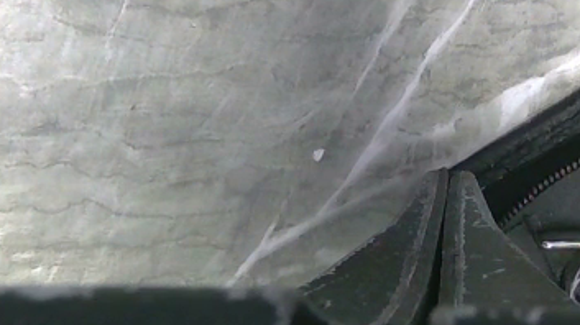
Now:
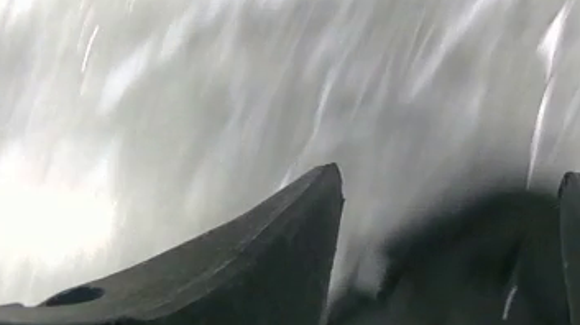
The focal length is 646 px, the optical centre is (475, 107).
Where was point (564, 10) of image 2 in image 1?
out of view
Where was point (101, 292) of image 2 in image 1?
on the gripper
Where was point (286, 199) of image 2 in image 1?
on the gripper
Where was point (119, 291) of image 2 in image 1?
on the gripper
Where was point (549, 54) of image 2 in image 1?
out of view
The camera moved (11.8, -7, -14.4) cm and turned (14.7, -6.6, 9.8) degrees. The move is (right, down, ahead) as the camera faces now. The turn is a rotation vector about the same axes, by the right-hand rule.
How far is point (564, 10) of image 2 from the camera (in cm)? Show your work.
Same point in image 1: out of view, so can't triangulate
Estimated depth ~ 31.9 cm
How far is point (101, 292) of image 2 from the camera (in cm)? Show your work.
Same point in image 1: it moves with the camera, so can't triangulate
Estimated depth ~ 7.5 cm
